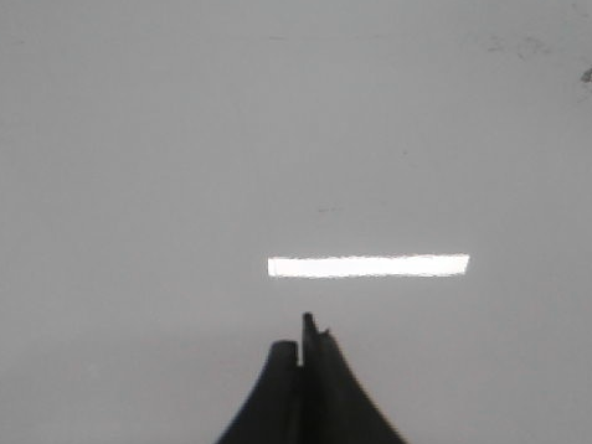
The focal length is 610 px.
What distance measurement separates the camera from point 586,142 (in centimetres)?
33.5

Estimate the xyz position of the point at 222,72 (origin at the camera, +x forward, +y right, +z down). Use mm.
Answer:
(343, -41, -84)

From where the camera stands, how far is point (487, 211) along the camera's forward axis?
0.329m

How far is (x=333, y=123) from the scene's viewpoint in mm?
337

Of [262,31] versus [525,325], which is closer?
[525,325]

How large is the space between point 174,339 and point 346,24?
19.8 centimetres

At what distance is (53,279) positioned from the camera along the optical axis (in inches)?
12.88

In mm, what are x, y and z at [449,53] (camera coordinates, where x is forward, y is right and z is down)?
(343, 86, -94)

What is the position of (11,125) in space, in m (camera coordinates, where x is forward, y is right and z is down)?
(0.341, -0.157, -0.053)

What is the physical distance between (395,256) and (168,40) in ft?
0.576

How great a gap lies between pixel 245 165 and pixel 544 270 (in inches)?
6.65

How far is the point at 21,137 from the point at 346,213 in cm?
18.4

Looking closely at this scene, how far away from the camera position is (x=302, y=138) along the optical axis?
1.104 ft

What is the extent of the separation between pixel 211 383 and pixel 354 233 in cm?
10.9

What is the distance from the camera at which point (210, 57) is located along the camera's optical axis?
1.130 ft

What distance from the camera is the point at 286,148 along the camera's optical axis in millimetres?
336

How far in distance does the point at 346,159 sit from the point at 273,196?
45mm

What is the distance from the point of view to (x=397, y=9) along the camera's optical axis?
0.347 metres

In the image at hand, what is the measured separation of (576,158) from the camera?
0.333m

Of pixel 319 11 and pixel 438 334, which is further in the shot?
pixel 319 11

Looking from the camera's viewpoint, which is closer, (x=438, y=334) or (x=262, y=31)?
(x=438, y=334)
